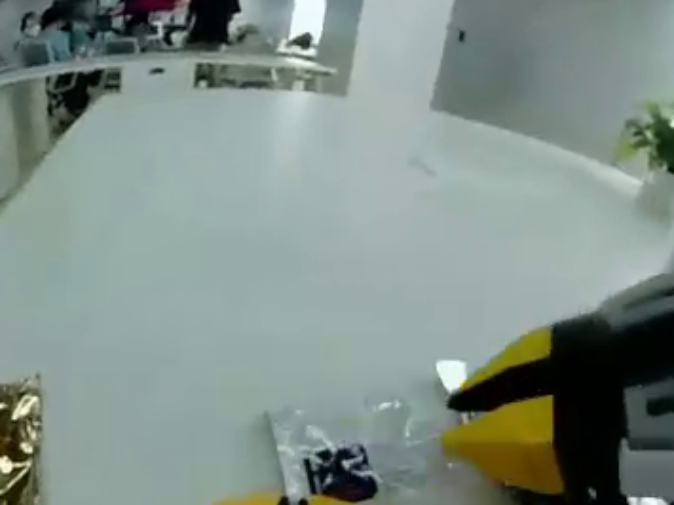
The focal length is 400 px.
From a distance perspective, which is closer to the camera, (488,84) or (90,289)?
(90,289)

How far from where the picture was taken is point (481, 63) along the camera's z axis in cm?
278.6

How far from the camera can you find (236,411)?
0.468ft

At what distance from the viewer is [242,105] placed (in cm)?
69.5

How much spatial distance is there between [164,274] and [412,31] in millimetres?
2756

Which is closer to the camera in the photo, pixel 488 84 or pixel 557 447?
pixel 557 447

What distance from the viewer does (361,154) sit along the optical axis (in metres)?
0.49

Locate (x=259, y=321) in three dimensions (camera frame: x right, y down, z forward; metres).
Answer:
(-0.038, 0.033, 0.190)

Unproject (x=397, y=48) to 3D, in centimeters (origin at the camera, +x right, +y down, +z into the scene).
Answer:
(43.2, -138.8, 245.5)

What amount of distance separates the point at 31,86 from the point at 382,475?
3.16 metres

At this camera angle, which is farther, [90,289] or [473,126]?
[473,126]

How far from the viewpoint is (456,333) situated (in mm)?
210

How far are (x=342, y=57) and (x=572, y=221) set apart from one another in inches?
96.03

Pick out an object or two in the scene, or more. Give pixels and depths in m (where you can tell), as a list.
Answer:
- white table (240, 236): 0.261 m
- clear plastic sachet (363, 450)

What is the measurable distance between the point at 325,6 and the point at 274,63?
33.54 inches

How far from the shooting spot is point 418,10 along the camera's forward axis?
233.9 centimetres

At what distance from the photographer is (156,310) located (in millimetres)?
184

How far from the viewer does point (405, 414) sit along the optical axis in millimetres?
155
